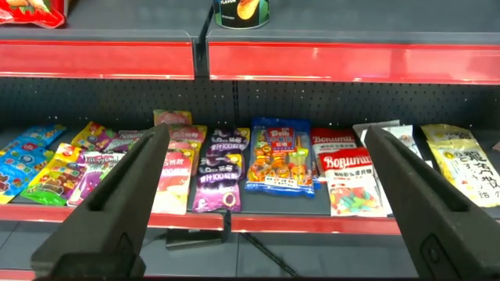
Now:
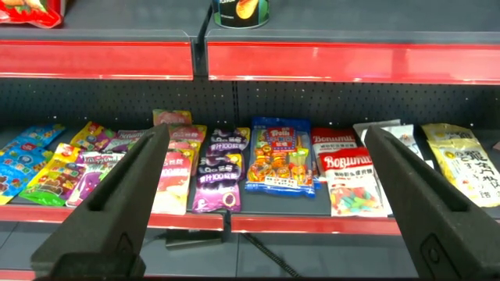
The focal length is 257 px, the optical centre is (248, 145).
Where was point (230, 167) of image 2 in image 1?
[231, 167]
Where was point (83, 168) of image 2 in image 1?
[84, 168]
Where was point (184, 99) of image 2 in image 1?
[185, 99]
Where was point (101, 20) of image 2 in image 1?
[103, 21]
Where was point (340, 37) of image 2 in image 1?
[339, 38]
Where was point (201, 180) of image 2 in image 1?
[202, 180]
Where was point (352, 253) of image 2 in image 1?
[352, 253]
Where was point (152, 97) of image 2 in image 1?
[153, 98]
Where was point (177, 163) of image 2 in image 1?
[178, 163]
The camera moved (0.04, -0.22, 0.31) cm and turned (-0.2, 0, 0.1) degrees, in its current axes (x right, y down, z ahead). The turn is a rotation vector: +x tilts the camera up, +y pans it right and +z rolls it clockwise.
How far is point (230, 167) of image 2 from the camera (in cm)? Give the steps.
Same point in image 1: (231, 167)
Lens distortion: small
Corrected for the turn = (231, 167) rotated by (0.2, 0, -0.1) degrees = (231, 166)
Disparity in x = 231 − 230 = 1 px, too small to triangulate
Estimated depth ≈ 64.4 cm
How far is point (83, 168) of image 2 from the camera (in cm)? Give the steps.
Same point in image 1: (84, 168)
Lens distortion: small
Corrected for the turn = (84, 168) rotated by (0.2, 0, -0.1) degrees = (84, 167)
Disparity in x = 84 − 83 = 1 px, too small to triangulate
Estimated depth ≈ 67.7 cm
